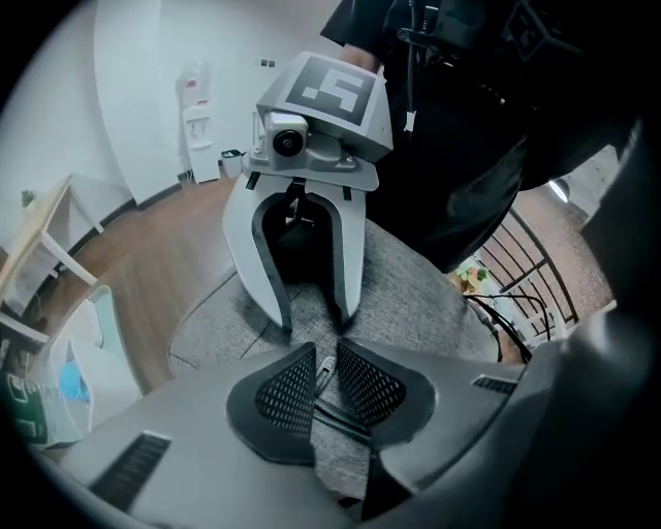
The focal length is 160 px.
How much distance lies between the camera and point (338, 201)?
0.365ft

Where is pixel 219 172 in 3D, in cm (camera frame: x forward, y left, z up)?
(151.3, 130.8, 107.7)

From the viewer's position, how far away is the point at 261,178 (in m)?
0.10

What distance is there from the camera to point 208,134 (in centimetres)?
123.0

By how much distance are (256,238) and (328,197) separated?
0.192 ft

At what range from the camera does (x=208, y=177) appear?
4.847 feet

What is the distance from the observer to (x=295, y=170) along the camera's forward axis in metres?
0.10

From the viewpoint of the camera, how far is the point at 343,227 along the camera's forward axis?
111 mm

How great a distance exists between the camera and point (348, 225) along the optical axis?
0.367ft

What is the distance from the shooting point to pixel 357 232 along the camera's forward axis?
0.11 metres

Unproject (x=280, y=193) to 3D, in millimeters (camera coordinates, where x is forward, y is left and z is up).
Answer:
(105, 34, 48)

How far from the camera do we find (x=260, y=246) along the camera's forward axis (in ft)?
0.32

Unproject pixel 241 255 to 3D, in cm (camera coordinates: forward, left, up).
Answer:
(9.4, 5.6, 0.3)

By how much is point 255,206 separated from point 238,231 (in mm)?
21
